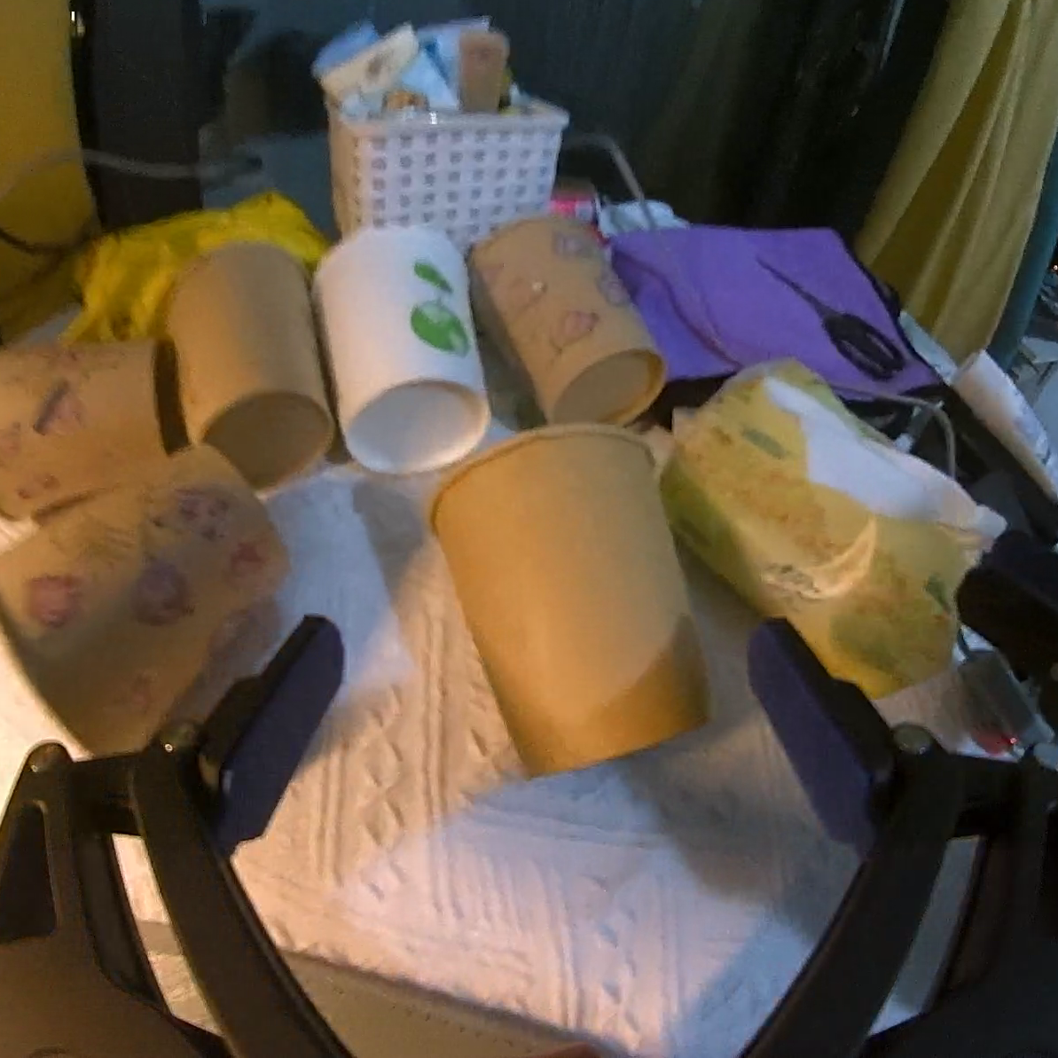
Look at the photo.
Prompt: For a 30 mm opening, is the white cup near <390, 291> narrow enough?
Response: no

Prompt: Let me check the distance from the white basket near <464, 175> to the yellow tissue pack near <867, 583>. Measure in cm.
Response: about 22.2 cm

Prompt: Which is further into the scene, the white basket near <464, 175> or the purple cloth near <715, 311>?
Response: the purple cloth

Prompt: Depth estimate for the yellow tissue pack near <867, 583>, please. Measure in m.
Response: about 0.145 m

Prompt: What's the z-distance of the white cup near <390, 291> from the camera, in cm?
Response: about 18.6 cm

